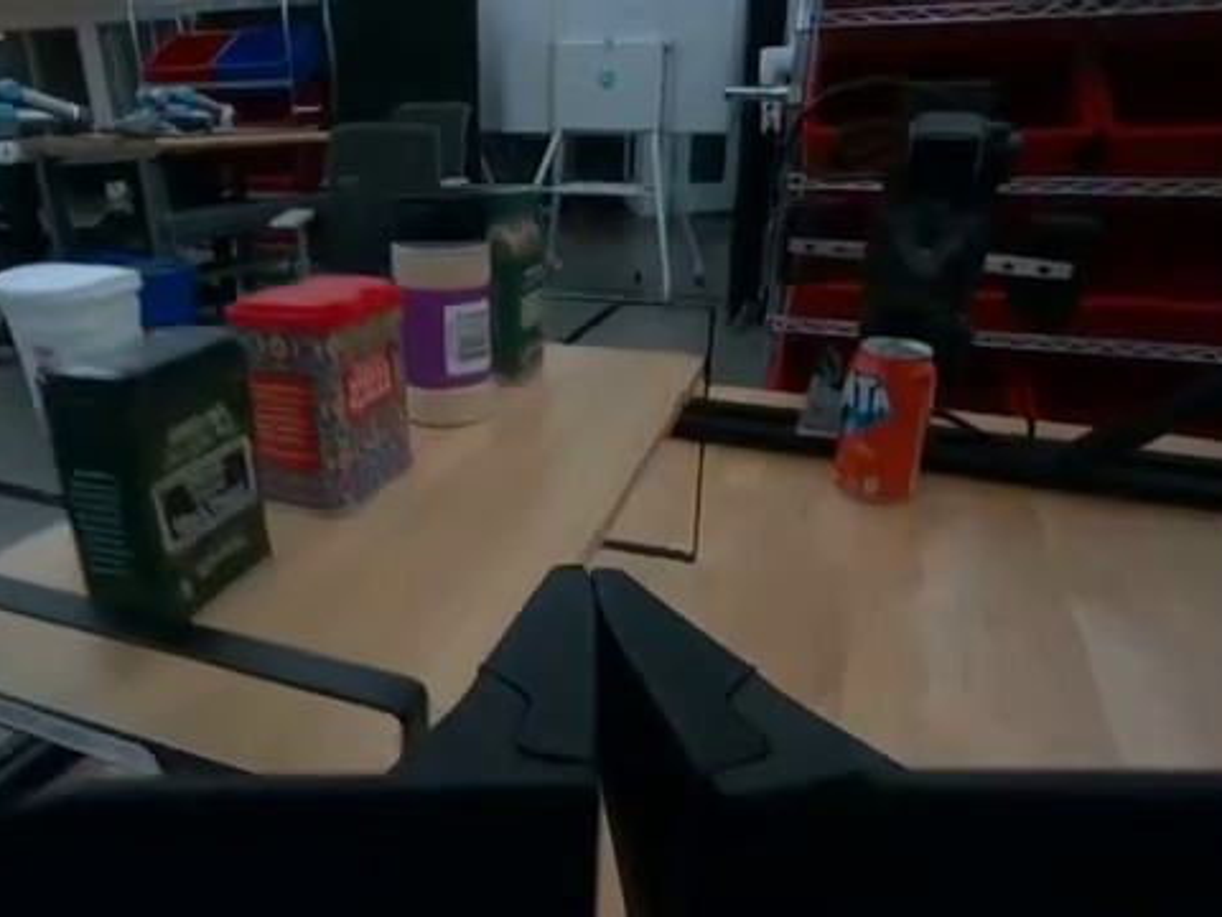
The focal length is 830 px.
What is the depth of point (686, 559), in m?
0.598
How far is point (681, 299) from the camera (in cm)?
502.4
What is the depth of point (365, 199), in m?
3.104
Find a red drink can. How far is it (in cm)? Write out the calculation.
Position in the image: (887, 408)
Edge pixels: (873, 501), (896, 340)
Span in the image = √((896 - 873)² + (501 - 340)²) = 163 px
Real span ≈ 13.1 cm
Depth = focal length · real span / span in the image = 830 · 13.1 / 163 = 66.7 cm
